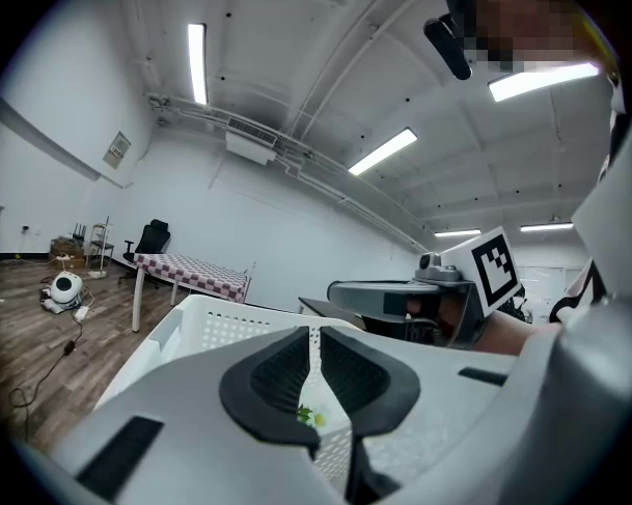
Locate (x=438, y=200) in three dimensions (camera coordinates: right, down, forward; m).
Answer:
(3.377, -1.435, 3.566)

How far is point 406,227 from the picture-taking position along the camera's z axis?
184.72 inches

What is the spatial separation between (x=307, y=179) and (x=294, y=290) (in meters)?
2.396

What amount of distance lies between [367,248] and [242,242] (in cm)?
321.8

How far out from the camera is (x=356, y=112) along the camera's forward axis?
2034 millimetres

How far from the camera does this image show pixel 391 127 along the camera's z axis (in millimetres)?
2110

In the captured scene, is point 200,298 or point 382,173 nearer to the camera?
point 200,298

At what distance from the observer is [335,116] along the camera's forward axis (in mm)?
2204

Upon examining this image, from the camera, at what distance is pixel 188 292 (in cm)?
238.9

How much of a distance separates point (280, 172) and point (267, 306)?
9.734 ft

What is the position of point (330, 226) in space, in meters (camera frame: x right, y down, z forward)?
(0.355, -0.637, 3.784)

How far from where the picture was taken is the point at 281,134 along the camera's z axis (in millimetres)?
2121

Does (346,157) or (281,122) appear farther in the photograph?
(346,157)

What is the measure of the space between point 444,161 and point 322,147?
258.6 centimetres

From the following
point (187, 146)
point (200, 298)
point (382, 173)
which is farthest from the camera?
point (382, 173)

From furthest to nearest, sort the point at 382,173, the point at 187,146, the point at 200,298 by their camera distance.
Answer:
the point at 382,173, the point at 187,146, the point at 200,298

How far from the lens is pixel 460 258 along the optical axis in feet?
0.382

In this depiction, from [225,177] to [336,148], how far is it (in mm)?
2405

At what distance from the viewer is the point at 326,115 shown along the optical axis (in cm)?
221.4

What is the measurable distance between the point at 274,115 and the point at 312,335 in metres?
3.399

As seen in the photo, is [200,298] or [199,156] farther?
[199,156]

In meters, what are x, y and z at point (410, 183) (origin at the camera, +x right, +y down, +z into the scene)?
(2.350, -1.735, 3.374)

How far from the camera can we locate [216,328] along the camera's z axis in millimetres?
249
